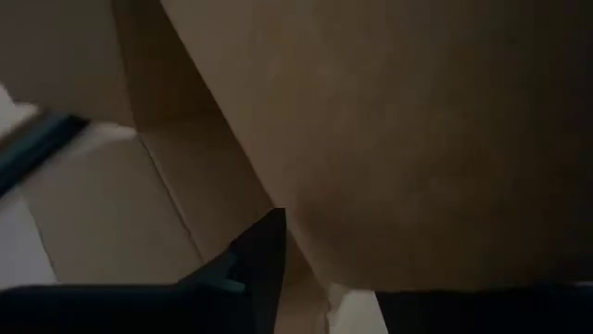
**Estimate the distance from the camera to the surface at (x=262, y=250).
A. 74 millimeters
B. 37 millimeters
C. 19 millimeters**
A

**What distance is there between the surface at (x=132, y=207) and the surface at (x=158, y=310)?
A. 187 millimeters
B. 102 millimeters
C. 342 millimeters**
A

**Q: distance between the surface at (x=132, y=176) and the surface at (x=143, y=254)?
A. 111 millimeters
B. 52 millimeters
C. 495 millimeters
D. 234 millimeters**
B

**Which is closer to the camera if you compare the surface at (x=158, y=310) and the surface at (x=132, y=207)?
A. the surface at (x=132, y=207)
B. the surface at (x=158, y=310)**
B

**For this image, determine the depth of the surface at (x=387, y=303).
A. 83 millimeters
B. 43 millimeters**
A

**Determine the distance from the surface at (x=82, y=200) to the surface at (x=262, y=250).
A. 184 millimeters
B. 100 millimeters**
A

